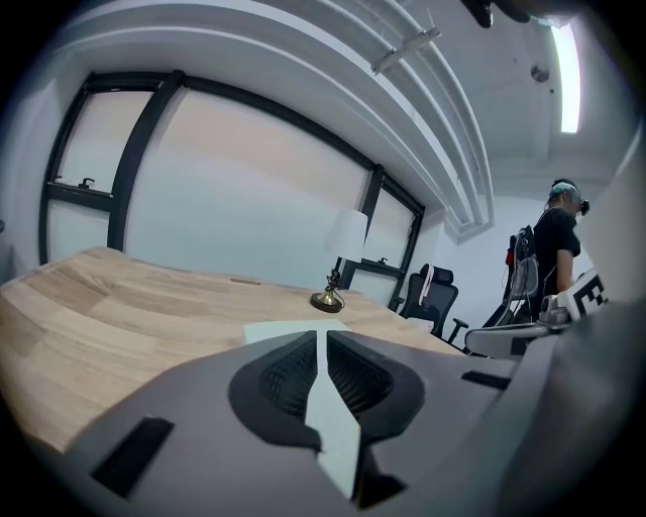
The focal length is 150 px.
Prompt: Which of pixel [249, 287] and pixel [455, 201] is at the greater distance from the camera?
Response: Pixel [455, 201]

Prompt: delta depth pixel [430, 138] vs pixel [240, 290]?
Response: 14.8 inches

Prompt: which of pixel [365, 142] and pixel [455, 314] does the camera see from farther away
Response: Pixel [455, 314]

